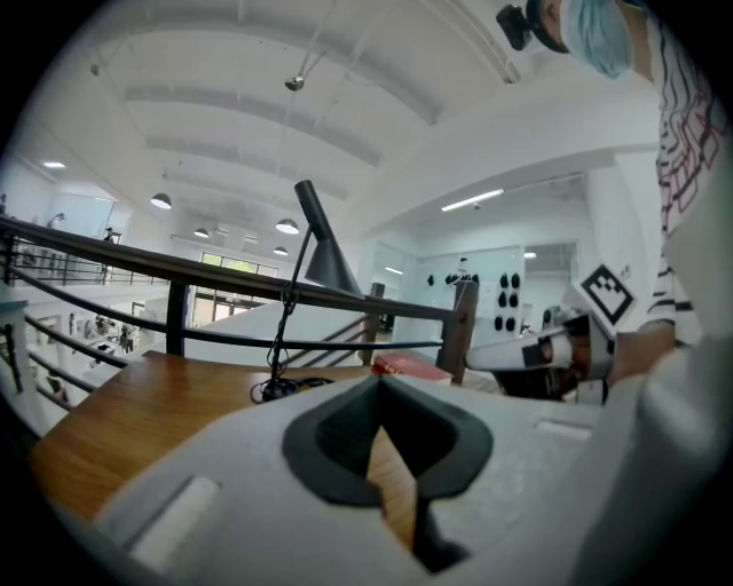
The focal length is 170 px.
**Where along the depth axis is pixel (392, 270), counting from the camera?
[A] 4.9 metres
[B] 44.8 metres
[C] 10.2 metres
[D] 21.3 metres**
[A]

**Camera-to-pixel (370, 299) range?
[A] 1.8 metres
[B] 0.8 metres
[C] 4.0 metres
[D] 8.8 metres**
[B]

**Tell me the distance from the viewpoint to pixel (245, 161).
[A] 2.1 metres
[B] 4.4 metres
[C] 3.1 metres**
[C]

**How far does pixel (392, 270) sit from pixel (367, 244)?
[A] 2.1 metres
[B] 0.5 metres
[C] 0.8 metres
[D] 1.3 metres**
[D]

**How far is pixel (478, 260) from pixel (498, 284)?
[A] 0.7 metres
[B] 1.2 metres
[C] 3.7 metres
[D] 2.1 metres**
[A]

